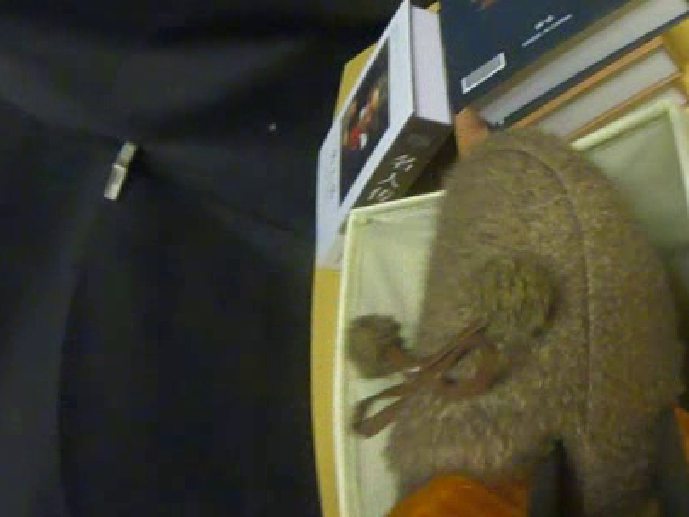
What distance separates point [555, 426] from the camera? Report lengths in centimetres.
12.0 cm.
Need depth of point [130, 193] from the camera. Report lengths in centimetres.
101.0 cm.
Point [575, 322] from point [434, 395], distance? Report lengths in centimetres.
4.4 cm.
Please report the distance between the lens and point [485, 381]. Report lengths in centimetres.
13.6 cm.
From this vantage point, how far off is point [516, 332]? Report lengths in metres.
0.137 m.
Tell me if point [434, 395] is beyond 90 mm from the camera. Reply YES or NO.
YES.
